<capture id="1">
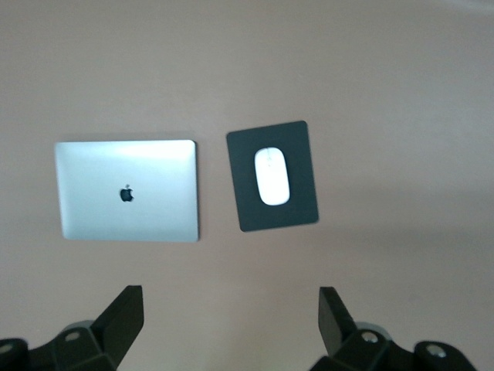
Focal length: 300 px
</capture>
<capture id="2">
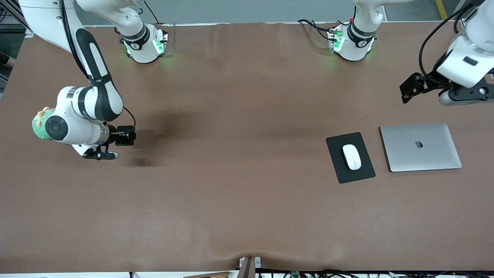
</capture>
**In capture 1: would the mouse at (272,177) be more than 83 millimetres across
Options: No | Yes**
No

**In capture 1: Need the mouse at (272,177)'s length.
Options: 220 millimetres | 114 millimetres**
114 millimetres

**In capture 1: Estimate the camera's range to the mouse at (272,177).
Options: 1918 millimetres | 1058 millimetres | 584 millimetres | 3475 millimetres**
584 millimetres

